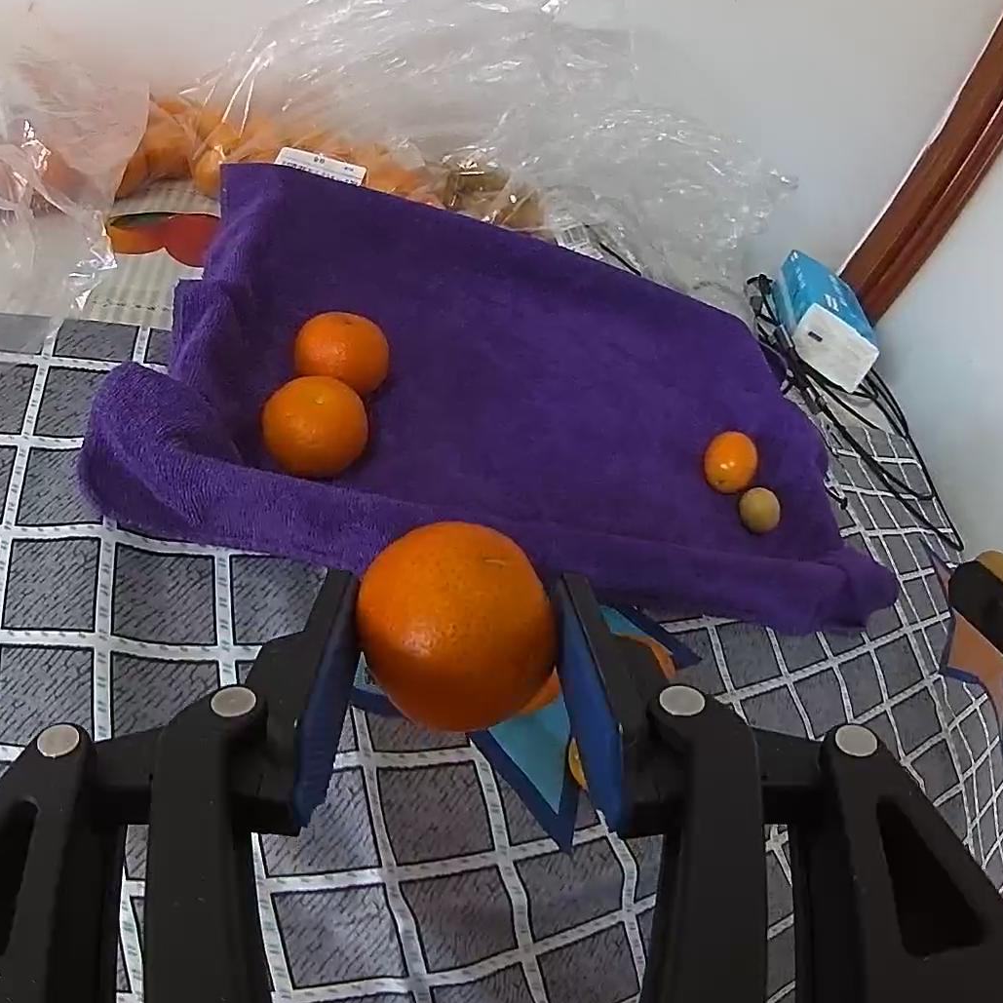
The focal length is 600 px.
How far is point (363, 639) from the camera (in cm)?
10.6
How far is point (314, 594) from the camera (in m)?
0.202
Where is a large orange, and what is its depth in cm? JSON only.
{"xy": [456, 627], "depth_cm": 9.9}
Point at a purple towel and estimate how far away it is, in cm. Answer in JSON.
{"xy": [554, 398], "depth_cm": 31.0}
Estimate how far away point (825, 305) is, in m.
0.457
